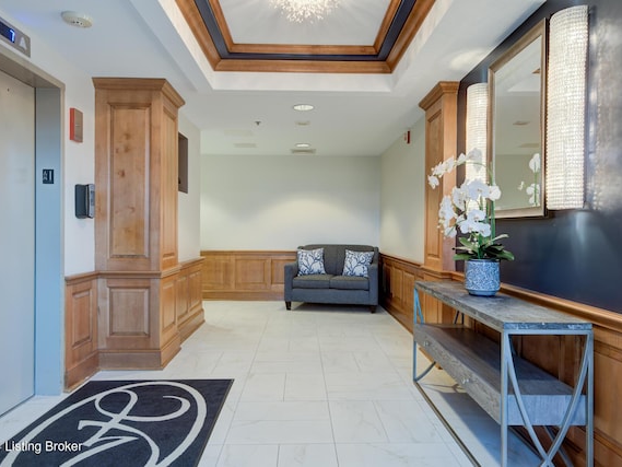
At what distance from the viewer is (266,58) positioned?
10.5 feet

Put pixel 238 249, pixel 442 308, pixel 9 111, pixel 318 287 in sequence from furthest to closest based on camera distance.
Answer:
1. pixel 238 249
2. pixel 318 287
3. pixel 442 308
4. pixel 9 111

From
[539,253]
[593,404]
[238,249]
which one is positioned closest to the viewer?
[593,404]

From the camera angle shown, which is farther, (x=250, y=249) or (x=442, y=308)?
(x=250, y=249)

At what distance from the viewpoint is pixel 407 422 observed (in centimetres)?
229

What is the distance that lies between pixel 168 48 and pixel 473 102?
219 cm

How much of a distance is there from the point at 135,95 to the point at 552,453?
11.9ft

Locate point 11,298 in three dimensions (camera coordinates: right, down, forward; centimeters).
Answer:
(-197, 42, 246)

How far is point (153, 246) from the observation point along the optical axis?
126 inches

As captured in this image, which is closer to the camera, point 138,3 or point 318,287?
point 138,3

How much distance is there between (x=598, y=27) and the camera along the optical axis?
164cm

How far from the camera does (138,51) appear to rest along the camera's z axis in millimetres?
2650

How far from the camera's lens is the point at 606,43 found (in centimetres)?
160

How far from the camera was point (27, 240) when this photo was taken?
8.51ft

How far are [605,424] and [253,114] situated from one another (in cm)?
369

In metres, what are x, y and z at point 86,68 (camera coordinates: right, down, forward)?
(-1.74, -1.28, 2.91)

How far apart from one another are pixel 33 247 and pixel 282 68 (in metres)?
2.36

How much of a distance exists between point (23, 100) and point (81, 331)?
1730 millimetres

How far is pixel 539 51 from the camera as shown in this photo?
2.01m

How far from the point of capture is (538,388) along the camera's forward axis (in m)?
1.68

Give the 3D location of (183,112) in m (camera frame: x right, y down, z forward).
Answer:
(-1.37, -1.30, 4.03)

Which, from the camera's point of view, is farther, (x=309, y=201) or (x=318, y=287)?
(x=309, y=201)

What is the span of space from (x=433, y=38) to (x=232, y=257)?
184 inches
